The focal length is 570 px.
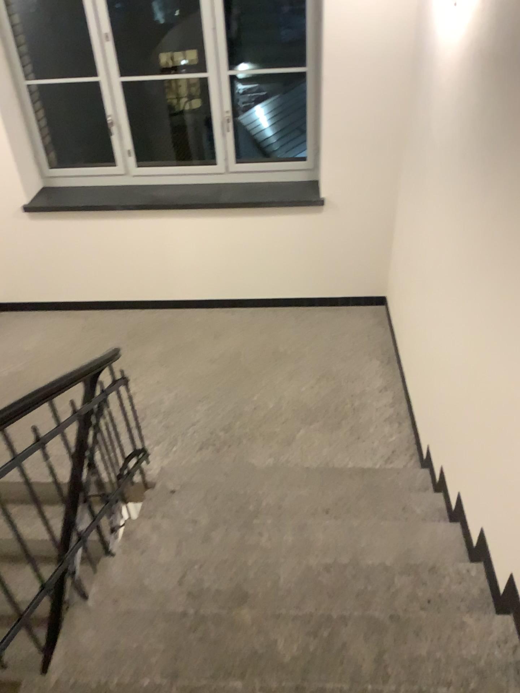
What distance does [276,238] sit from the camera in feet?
15.2

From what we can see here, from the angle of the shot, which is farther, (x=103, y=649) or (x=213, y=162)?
(x=213, y=162)

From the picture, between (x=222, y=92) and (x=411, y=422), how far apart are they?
275 centimetres

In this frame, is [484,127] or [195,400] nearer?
[484,127]

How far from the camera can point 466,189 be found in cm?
250

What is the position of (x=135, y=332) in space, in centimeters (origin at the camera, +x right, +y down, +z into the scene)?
(-102, -5, 473)

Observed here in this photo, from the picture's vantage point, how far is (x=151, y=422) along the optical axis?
388 cm

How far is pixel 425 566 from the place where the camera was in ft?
7.58

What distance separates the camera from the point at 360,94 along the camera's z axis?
12.9 ft

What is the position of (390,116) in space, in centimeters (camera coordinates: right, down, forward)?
(92, -156, 399)

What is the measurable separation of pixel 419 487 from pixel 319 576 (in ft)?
3.17

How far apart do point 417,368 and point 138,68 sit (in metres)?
3.01

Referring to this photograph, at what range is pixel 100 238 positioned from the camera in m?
4.73

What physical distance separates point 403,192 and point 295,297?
4.41ft

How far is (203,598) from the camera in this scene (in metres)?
2.17

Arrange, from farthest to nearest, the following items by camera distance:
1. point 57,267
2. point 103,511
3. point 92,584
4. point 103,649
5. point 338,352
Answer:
point 57,267, point 338,352, point 103,511, point 92,584, point 103,649

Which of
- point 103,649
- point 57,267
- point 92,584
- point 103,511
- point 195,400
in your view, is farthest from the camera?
point 57,267

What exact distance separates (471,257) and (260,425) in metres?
1.87

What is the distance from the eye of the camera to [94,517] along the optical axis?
2621 mm

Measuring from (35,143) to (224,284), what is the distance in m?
1.87

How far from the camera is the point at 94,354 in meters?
4.52

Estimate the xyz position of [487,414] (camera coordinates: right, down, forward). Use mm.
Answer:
(915, 301, 2285)

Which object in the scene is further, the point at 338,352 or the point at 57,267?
the point at 57,267
